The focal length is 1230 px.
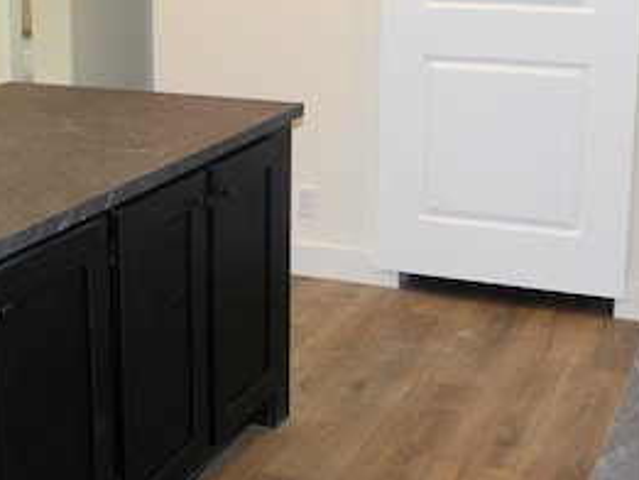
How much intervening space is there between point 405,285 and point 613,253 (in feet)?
2.55

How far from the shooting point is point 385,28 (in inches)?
171

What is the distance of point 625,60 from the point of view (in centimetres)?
413

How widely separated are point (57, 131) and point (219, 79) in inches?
72.9

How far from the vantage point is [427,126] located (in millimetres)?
4408

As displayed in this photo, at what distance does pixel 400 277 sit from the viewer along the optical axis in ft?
15.3

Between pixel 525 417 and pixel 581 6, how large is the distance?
1426mm

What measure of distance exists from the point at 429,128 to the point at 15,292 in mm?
2481

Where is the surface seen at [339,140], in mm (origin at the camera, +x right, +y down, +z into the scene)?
(72, -372, 4614)

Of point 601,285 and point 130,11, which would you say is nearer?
point 601,285

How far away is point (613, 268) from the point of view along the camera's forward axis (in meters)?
4.33

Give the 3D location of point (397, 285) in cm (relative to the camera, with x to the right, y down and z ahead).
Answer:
(29, 17, 466)

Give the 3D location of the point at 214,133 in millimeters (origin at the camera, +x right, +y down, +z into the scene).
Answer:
(-251, -254, 2910)

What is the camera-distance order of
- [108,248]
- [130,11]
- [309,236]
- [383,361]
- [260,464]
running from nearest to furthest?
[108,248]
[260,464]
[383,361]
[309,236]
[130,11]

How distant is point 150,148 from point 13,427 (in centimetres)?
78

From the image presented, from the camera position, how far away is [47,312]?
2286 millimetres

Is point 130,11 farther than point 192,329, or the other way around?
point 130,11

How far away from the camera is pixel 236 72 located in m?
4.67

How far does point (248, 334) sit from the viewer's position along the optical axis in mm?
3207

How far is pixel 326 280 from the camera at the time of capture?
15.5 ft

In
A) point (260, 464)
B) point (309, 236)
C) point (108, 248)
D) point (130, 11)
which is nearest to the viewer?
point (108, 248)

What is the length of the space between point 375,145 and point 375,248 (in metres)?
0.39

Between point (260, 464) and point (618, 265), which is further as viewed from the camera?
point (618, 265)
